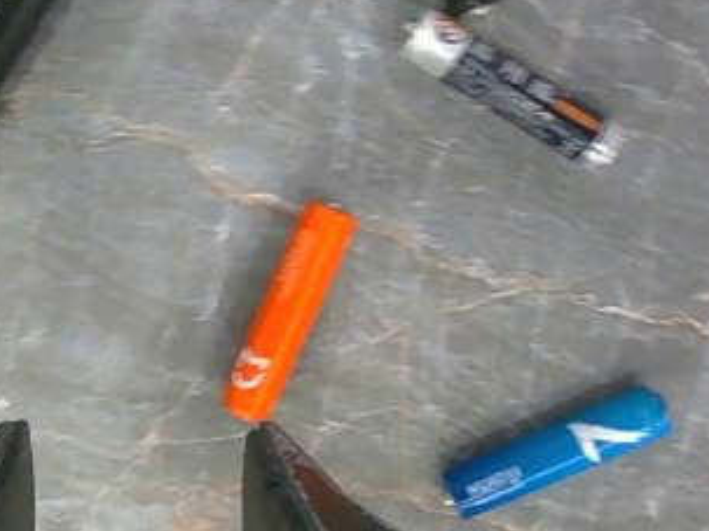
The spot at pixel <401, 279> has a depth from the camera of 0.200 m.
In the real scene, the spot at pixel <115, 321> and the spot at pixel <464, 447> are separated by 0.073 m, point to point.
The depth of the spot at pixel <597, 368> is 0.207 m.
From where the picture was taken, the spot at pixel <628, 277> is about 0.205 m away.
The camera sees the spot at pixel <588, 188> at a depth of 0.201 m.
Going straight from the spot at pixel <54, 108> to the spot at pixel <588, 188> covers 0.101 m.
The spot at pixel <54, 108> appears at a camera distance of 0.186 m.
